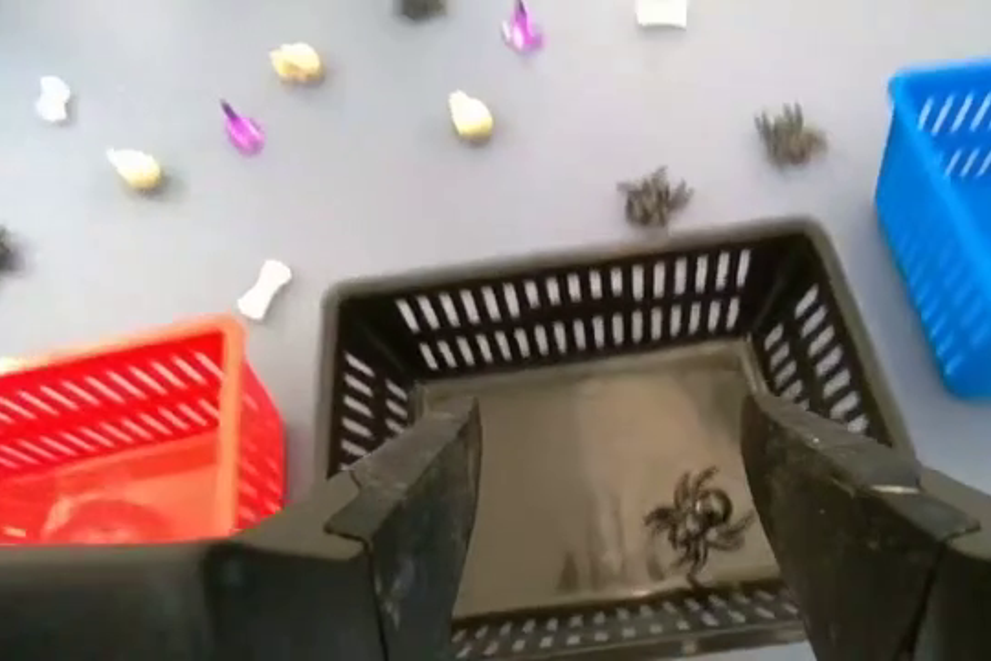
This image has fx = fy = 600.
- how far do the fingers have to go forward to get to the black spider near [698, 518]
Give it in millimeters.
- Roughly 63 millimeters ahead of the tips.
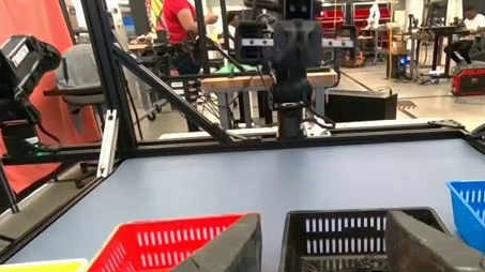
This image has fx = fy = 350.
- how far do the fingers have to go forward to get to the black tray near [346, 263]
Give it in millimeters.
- Roughly 219 millimeters ahead of the tips.
